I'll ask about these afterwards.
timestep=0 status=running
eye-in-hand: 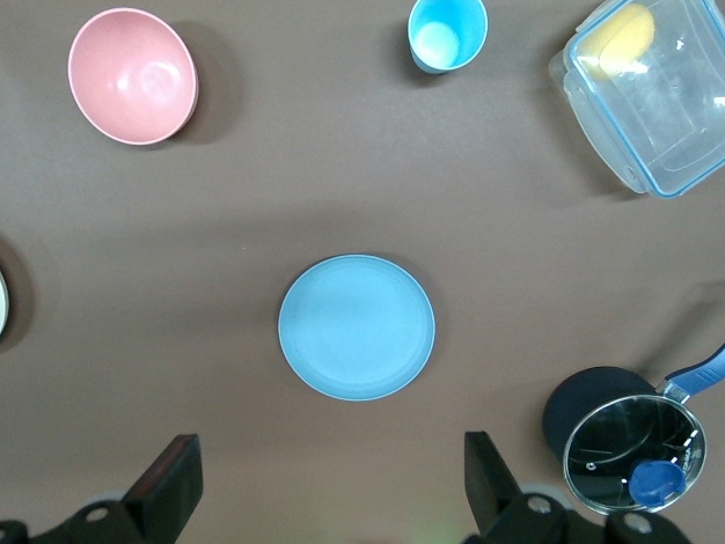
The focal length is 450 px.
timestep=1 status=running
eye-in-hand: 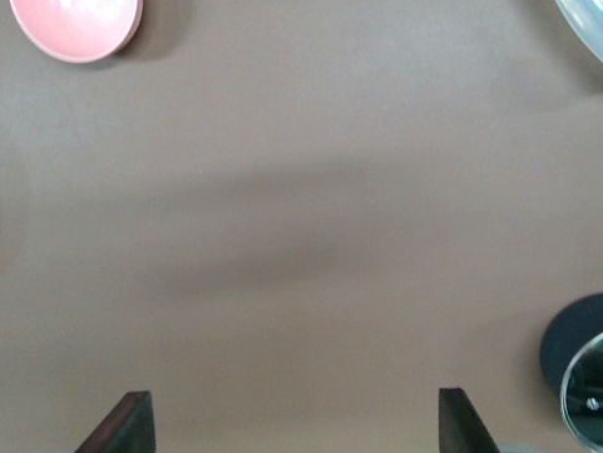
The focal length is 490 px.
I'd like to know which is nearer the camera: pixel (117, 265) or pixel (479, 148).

pixel (479, 148)

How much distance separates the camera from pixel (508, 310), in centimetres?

57.4 cm

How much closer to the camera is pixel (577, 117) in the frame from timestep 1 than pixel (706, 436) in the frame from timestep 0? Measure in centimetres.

11.4 cm

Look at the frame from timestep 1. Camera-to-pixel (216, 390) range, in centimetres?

66.0 cm

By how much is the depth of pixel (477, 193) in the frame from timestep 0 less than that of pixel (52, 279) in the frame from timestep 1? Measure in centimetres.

10.1 cm

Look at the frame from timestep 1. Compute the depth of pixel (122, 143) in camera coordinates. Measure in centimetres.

58.9 cm

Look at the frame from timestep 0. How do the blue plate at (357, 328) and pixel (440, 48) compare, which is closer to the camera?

pixel (440, 48)

